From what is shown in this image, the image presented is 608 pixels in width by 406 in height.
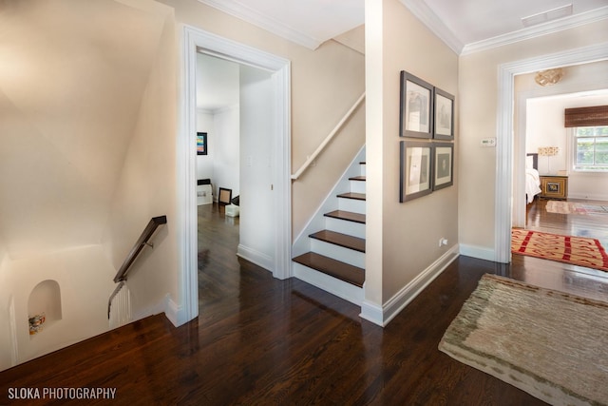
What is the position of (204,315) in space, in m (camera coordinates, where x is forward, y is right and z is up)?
(2.28, -0.78, -0.88)

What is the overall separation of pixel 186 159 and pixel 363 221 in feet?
5.72

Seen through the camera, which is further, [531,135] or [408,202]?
[531,135]

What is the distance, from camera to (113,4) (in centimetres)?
191

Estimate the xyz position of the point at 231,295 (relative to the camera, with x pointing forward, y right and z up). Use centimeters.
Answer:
(261, -65, -83)

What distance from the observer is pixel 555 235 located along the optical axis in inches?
168

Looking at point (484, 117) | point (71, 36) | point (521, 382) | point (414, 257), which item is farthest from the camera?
point (484, 117)

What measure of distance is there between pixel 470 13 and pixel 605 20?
4.06 feet

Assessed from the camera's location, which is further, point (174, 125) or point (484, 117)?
point (484, 117)

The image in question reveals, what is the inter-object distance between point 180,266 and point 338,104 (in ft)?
7.89

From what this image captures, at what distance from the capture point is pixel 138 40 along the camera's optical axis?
2.16m

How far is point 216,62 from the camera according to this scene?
3.93 metres

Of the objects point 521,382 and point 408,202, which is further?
point 408,202

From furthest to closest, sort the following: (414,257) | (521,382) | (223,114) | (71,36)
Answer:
(223,114), (414,257), (71,36), (521,382)

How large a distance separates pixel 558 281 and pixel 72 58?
4469 mm

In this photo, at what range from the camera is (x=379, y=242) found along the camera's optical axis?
2119 millimetres

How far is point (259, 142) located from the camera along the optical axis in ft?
10.4

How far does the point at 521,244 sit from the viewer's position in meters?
3.90

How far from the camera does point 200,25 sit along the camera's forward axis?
6.93 feet

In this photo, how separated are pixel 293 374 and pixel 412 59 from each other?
97.0 inches

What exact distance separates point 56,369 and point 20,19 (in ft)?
6.75

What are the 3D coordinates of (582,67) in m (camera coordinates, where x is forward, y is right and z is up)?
(3.82, 3.67, 1.79)

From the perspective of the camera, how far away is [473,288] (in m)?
2.67
